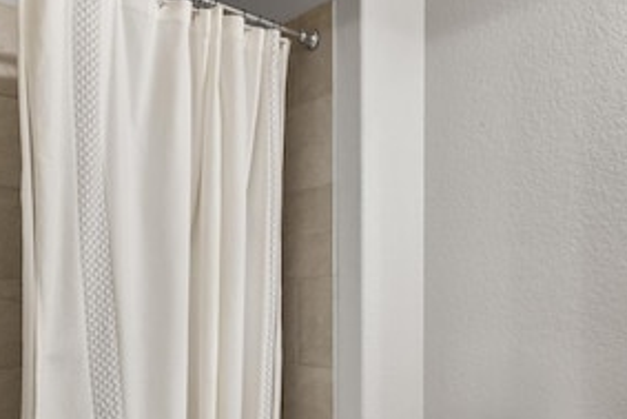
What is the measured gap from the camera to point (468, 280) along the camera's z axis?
6.86 ft

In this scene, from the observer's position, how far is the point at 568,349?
181 centimetres

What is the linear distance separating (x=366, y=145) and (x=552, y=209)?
0.60 m

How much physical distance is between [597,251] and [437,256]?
0.56m

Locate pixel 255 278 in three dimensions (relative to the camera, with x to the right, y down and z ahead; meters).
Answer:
(-0.17, 0.22, 2.10)

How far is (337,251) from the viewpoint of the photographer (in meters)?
2.18

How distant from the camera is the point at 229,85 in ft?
6.94

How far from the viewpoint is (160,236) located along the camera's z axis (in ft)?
6.28

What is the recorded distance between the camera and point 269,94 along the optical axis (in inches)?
87.2

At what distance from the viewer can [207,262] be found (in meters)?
1.98

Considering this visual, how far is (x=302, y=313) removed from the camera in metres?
2.27

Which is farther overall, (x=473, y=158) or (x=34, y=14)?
(x=473, y=158)

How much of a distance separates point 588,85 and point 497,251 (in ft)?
1.76

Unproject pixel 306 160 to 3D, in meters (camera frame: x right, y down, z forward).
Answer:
(-0.01, -0.15, 2.31)

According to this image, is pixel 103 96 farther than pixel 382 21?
No

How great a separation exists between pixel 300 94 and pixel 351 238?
55 centimetres

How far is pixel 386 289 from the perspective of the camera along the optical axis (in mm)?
2137

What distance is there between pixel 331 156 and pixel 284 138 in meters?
0.23

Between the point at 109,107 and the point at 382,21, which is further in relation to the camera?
the point at 382,21

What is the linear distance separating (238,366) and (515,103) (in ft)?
3.74

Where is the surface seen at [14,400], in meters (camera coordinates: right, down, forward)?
(-0.96, 0.63, 2.23)
